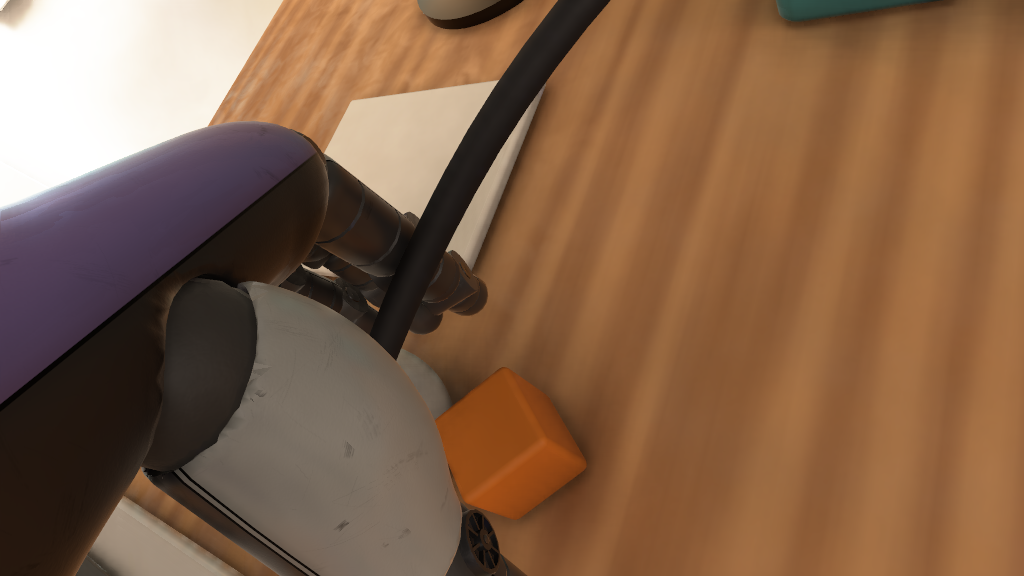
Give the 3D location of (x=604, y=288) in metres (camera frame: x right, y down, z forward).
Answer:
(0.054, 0.000, 0.362)

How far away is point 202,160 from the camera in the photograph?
0.484 ft

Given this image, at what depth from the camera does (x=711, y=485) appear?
0.928 feet

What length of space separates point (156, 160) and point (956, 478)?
28.7cm

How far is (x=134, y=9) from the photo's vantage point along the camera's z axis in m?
2.321

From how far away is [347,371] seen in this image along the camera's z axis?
0.130 m

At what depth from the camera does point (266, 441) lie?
0.391 ft

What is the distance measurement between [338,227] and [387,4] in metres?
0.534

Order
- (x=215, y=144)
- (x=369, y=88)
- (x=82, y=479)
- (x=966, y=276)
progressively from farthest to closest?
(x=369, y=88) → (x=966, y=276) → (x=215, y=144) → (x=82, y=479)

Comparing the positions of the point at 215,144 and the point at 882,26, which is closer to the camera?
the point at 215,144

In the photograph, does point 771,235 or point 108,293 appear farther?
point 771,235

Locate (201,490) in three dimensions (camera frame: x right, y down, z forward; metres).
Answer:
(-0.060, 0.039, 0.120)

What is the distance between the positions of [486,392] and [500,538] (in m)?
0.080

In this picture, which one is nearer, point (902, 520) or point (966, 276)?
point (902, 520)

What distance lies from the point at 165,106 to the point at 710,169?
262.3 centimetres

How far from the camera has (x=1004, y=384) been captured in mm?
245

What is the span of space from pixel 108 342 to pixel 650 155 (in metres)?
0.340

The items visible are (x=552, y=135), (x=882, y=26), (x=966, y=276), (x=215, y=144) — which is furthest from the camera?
(x=552, y=135)

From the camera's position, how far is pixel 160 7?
7.847 ft

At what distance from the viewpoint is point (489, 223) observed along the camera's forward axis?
16.94 inches

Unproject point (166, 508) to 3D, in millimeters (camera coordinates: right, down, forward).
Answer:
(-262, 167, 473)

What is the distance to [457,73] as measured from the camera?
1.780 ft

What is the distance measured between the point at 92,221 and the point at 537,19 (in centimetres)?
46.9
